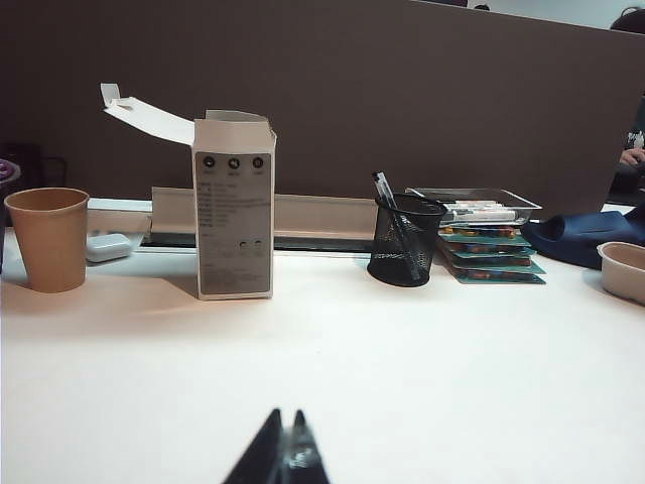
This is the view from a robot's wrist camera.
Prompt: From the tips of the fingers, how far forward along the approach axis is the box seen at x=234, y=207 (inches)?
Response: Looks like 14.0 inches.

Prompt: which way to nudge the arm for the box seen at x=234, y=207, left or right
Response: Left, no doubt.

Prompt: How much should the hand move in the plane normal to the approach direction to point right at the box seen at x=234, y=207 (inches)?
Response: It's 3.6 inches to the left and 4.4 inches down.

